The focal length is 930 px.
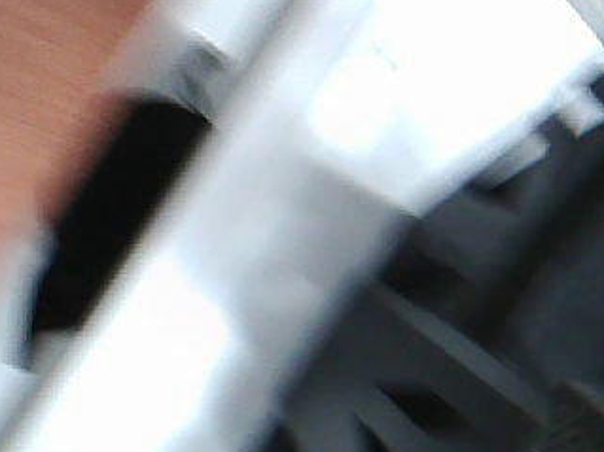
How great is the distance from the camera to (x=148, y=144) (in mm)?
598

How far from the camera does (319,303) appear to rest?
0.511 m

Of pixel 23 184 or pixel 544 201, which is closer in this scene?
pixel 23 184

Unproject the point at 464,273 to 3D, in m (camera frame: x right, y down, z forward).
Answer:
(0.071, 0.021, 0.419)

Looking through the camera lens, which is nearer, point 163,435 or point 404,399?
point 404,399

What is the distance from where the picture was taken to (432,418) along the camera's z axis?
14.13 inches

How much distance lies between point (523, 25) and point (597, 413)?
0.439 m

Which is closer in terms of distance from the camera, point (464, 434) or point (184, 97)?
point (464, 434)

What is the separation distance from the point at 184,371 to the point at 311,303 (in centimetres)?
7.8

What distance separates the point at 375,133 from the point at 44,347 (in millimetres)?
211

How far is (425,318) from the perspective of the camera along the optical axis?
419mm

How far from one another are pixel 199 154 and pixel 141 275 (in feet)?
0.222

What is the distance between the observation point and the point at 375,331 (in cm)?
44.4

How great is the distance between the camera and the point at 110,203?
1.801 ft

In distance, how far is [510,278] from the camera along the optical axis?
0.395 meters

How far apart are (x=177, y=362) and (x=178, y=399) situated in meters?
0.022

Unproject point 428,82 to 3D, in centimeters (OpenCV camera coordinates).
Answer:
(6.7, -7.6, 50.0)

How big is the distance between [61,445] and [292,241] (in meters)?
0.157

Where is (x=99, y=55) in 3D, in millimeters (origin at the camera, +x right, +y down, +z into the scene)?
(-48, -41, 220)

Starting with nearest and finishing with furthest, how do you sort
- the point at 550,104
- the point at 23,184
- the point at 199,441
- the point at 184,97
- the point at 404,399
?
the point at 23,184 < the point at 404,399 < the point at 550,104 < the point at 199,441 < the point at 184,97

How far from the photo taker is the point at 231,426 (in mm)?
510

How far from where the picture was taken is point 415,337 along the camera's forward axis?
0.405 metres

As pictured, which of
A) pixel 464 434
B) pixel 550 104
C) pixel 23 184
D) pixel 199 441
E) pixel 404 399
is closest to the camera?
pixel 23 184
